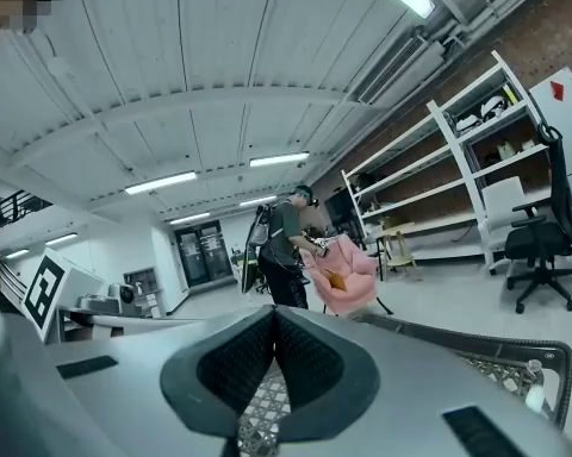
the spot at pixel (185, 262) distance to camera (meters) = 4.916
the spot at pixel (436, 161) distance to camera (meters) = 2.213
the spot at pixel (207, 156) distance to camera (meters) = 3.038
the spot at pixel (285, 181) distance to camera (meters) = 5.426
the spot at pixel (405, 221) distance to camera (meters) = 3.082
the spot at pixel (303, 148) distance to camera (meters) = 3.901
